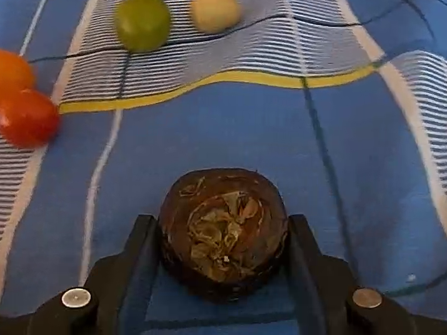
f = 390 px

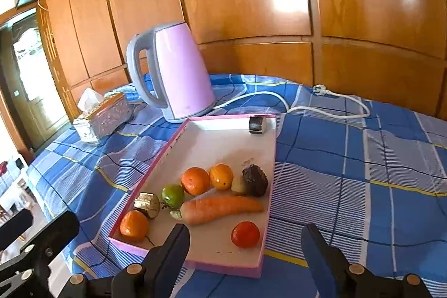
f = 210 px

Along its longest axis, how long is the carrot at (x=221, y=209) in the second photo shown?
96 millimeters
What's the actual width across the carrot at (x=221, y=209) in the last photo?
26 millimeters
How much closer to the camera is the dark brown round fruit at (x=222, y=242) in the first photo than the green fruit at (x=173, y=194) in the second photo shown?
160 millimeters
